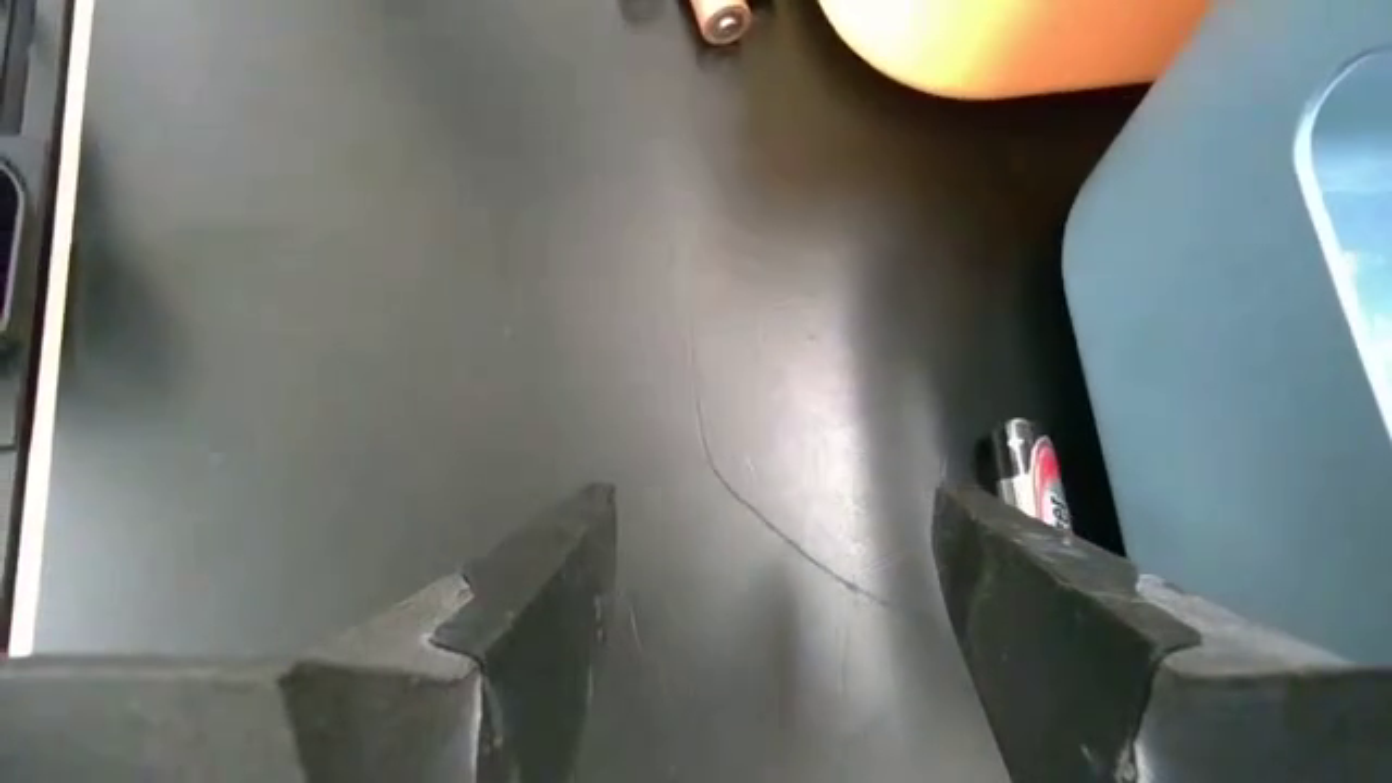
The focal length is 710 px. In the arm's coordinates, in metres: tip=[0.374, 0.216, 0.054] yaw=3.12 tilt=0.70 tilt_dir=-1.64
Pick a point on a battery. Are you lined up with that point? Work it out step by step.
Battery: pixel (1023, 446)
Going straight down, the gripper lands at: (737, 558)
Offset right in the image ≈ 0.066 m
Offset up in the image ≈ 0.025 m
Image right, in the arm's axes = (cos(yaw), sin(yaw)) = (cos(3.12), sin(3.12)) = (-1.000, 0.022)
Image up, in the arm's axes = (-sin(yaw), cos(yaw)) = (-0.022, -1.000)
Move = offset right × image right + offset up × image up = 0.066 × (-1.000, 0.022) + 0.025 × (-0.022, -1.000) = (-0.067, -0.024) m
Target = tip + move = (0.374, 0.216) + (-0.067, -0.024) = (0.307, 0.192) m
Length of the move = √((-0.067)² + (-0.024)²) = 0.071 m
Lined up (within 0.02 m)? 0.071 ≥ 0.02, so no
